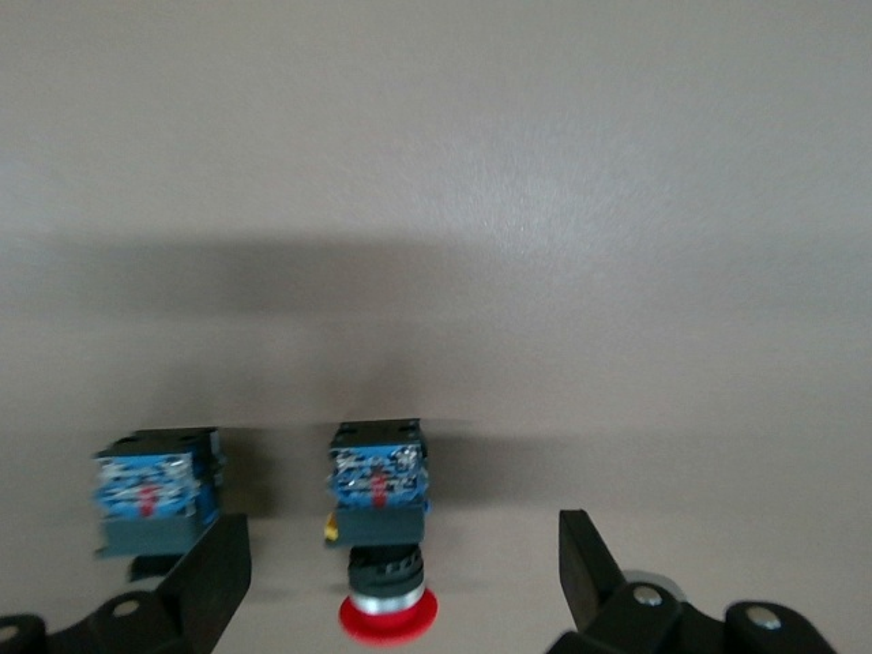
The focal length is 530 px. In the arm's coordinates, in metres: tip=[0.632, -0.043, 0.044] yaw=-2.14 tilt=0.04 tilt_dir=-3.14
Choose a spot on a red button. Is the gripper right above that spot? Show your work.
Red button: at (380, 545)
Where the gripper would land: (407, 481)
Error right in the picture ≈ -0.011 m
Error up in the picture ≈ -0.026 m
Picture right, in the arm's axes = (cos(yaw), sin(yaw)) = (cos(-2.14), sin(-2.14)) = (-0.539, -0.842)
Picture up, in the arm's axes = (-sin(yaw), cos(yaw)) = (0.842, -0.539)
Move = error right * picture right + error up * picture up = -0.011 * (-0.539, -0.842) + (-0.026) * (0.842, -0.539) = (-0.016, 0.023) m
New position = tip + move = (0.632, -0.043) + (-0.016, 0.023) = (0.616, -0.020) m
Length of the move = sqrt((-0.016)^2 + 0.023^2) = 0.028 m
Lined up (within 0.02 m)? 0.028 >= 0.02, so no
